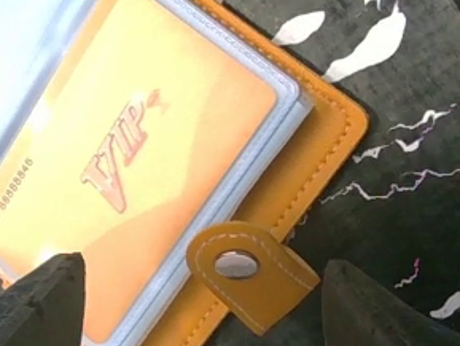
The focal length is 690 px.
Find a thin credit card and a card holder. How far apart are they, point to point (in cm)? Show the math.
Thin credit card: at (150, 112), depth: about 17.9 cm
Card holder: at (61, 96), depth: about 18.7 cm
Difference across the image: about 2.6 cm
Depth difference = 18.7 - 17.9 = 0.8 cm
Total distance = sqrt(difference across the image^2 + depth difference^2) = sqrt(2.6^2 + 0.8^2) = 2.7 cm
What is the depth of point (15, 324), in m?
0.102
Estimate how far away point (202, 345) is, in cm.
19.5
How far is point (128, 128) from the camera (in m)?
0.181
